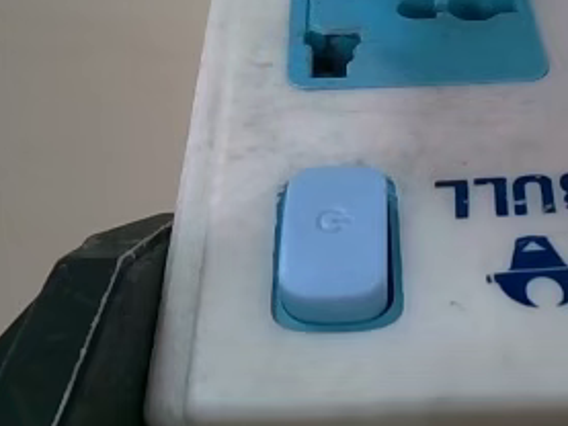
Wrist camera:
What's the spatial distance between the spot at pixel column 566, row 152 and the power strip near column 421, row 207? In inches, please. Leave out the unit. 0.7
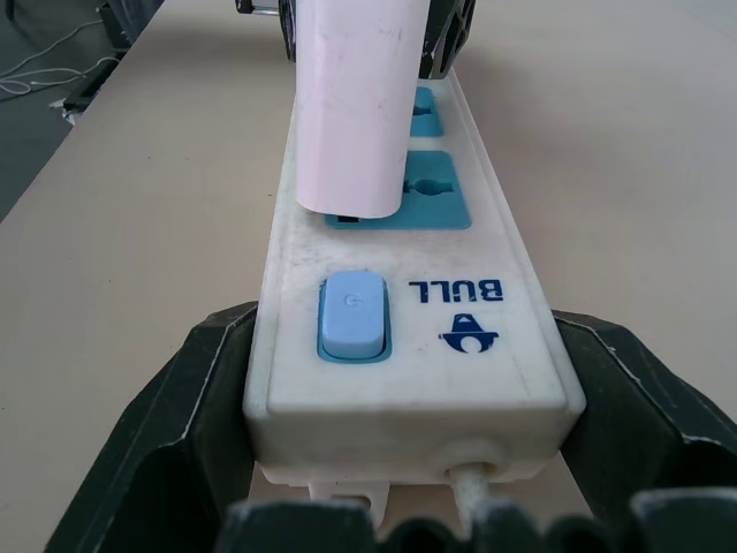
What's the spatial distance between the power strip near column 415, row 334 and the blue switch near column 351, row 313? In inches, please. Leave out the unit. 0.5
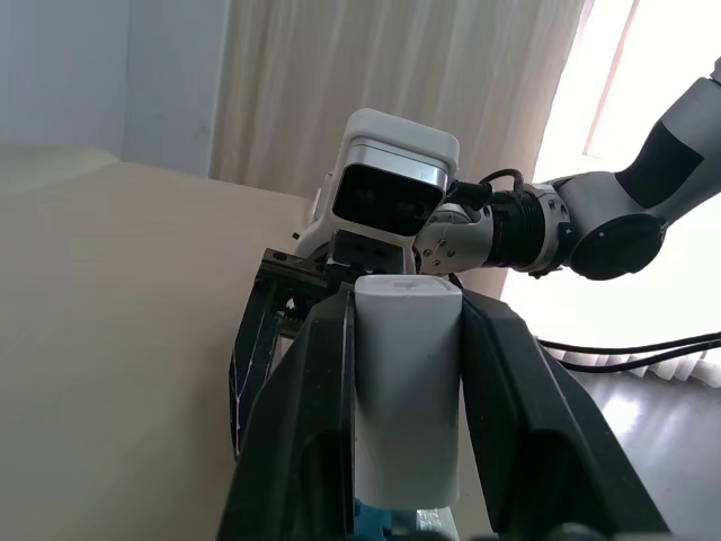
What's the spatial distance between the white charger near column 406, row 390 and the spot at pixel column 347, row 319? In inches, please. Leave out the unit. 0.8
